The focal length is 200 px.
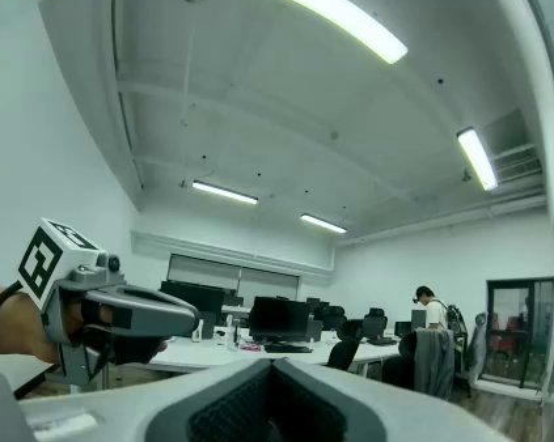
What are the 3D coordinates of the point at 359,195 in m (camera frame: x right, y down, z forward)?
(1.918, -0.636, 4.490)

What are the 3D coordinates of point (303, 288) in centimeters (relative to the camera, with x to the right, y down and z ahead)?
(81.7, 205.7, 577.3)

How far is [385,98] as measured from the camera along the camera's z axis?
2.324 meters

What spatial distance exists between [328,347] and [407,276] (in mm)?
3120

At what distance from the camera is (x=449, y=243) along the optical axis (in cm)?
330.1

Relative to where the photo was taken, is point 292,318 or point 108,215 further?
point 108,215

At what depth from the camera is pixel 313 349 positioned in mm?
1743

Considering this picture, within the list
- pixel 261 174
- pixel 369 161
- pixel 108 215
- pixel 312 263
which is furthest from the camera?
pixel 312 263

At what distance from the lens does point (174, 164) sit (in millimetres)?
3804

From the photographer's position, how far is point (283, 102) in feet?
8.761

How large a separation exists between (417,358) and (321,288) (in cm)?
545.0

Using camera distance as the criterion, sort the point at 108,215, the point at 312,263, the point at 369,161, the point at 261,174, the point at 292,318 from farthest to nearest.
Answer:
the point at 312,263, the point at 261,174, the point at 369,161, the point at 108,215, the point at 292,318

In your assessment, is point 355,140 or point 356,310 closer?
point 355,140

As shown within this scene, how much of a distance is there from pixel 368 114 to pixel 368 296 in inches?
161.80

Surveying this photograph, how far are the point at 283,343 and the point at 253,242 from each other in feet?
11.852

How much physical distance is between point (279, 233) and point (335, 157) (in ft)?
9.654

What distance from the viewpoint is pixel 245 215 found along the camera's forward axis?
5451mm

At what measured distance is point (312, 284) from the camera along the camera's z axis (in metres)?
5.899

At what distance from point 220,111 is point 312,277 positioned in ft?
16.619

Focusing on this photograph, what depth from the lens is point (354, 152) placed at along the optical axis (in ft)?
10.883

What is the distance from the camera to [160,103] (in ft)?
8.878

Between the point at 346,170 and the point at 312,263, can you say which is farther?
the point at 312,263

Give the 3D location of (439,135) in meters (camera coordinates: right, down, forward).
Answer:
(2.469, -1.431, 2.524)
